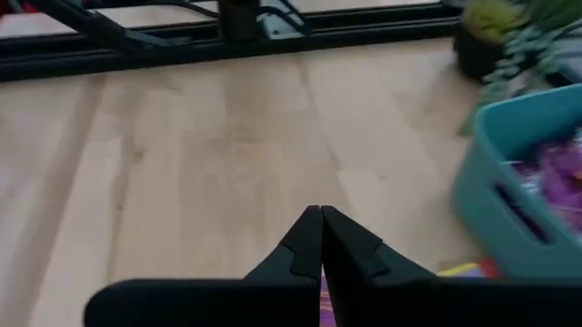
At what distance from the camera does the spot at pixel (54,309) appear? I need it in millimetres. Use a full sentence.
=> From where the picture was taken, the spot at pixel (54,309) is about 197 millimetres away.
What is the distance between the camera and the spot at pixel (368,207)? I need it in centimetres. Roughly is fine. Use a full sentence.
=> Measured from the camera, the spot at pixel (368,207) is 25 centimetres away.
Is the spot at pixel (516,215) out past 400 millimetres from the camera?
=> no
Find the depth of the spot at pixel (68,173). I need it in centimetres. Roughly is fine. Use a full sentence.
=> The distance between the lens and the spot at pixel (68,173) is 27 centimetres.
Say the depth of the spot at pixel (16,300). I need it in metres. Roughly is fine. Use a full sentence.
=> From the lens, the spot at pixel (16,300) is about 0.20 metres away.
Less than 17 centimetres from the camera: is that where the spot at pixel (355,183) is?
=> no
